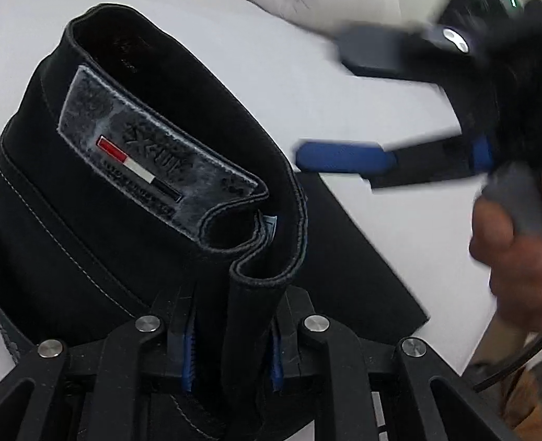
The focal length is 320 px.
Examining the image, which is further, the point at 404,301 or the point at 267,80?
the point at 267,80

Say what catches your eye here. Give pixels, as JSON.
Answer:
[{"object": "black pants", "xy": [116, 198]}]

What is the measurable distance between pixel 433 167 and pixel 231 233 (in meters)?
0.135

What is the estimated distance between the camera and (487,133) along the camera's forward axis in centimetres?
13.4

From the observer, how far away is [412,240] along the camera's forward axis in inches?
20.27

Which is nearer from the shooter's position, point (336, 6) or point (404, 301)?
point (404, 301)

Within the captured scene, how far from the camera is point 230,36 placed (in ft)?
2.471

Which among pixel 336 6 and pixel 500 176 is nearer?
pixel 500 176

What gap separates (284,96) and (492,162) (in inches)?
22.34

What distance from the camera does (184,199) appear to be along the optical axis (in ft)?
0.355

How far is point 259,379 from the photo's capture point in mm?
92

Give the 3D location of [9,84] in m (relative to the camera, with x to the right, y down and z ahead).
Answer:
(-0.400, -0.200, 0.347)

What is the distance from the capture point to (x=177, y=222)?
110 mm

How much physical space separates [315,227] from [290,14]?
910 mm

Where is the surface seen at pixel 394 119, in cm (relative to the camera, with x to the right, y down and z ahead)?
(36.1, -27.7, 85.2)

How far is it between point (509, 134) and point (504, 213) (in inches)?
1.60

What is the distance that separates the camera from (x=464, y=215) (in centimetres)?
67.4

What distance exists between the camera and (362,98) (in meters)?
0.851
